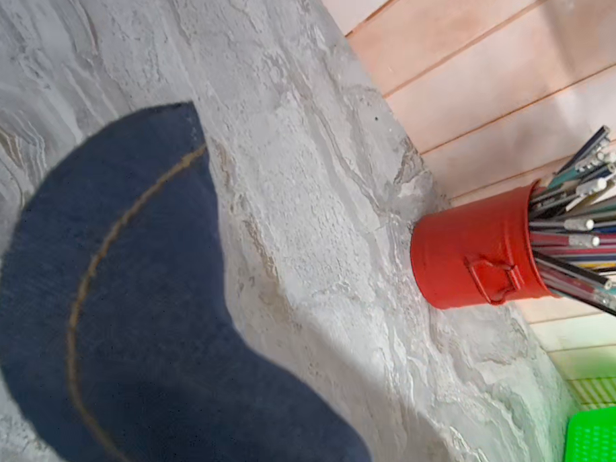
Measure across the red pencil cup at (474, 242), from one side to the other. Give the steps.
Physical size ≈ 8.3 cm
Opposite edges: (467, 204), (485, 302)
Apparent size = √((485 − 467)² + (302 − 204)²) = 100 px
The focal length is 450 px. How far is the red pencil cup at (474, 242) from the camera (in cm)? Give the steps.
Distance = focal length × physical size ÷ apparent size = 450 × 8.3 ÷ 100 = 37.4 cm
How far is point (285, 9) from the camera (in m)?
0.36
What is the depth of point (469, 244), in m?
0.38
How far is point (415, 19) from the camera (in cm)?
39.5
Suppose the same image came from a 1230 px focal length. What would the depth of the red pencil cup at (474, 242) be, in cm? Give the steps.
Distance = focal length × physical size ÷ apparent size = 1230 × 8.3 ÷ 100 = 102.1 cm
